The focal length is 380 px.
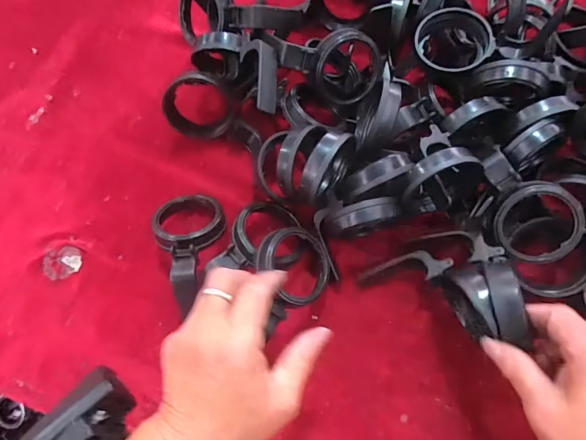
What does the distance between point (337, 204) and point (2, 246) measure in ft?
1.21

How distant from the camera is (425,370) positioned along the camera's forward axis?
350 millimetres

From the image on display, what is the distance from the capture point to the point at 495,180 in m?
0.34

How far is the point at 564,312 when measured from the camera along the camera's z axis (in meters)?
0.25

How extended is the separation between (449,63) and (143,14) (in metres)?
0.39

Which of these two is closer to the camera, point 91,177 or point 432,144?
point 432,144

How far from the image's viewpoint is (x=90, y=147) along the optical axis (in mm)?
442

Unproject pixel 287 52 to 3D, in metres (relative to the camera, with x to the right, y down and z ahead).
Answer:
(-0.005, -0.162, 0.367)

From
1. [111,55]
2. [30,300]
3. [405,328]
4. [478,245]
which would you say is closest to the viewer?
[478,245]

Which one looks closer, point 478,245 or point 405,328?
point 478,245

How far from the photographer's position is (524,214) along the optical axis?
38.1cm

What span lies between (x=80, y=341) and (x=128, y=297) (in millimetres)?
61

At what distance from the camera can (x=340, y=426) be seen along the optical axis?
1.125ft

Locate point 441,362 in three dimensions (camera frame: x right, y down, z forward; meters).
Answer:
(0.136, 0.131, 0.350)

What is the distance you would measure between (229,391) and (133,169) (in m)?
0.29

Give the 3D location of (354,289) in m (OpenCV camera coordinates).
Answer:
(0.060, 0.068, 0.373)

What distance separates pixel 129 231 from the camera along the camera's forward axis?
0.41 meters

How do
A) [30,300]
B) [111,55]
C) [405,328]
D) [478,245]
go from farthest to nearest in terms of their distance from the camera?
[111,55] > [30,300] > [405,328] > [478,245]

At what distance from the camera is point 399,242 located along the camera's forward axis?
1.217 feet

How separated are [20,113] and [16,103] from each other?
0.01 metres

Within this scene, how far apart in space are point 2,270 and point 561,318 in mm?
510

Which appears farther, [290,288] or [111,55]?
[111,55]

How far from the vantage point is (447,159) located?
0.32m
